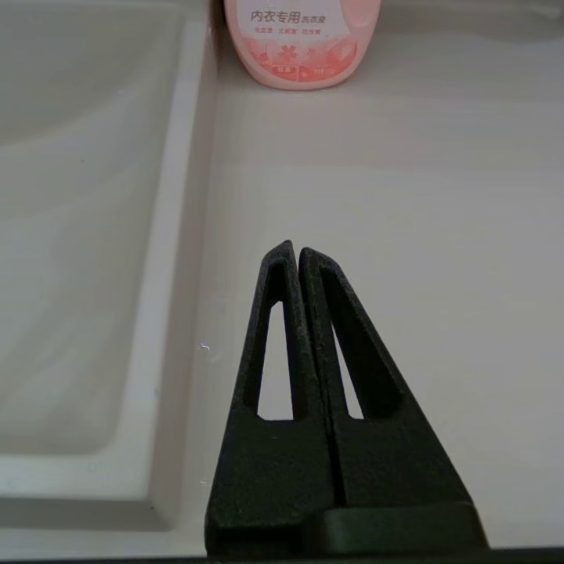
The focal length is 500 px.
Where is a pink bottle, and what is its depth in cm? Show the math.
Location: (301, 42)
Opposite edges: (233, 45), (368, 45)
Span in the image = 368 - 233 = 135 px
Physical span: about 9.8 cm
Depth = focal length * physical span / span in the image = 500 * 9.8 / 135 = 36.3 cm
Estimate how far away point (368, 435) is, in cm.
7.8
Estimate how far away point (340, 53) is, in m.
0.362
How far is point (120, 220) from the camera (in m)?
0.338
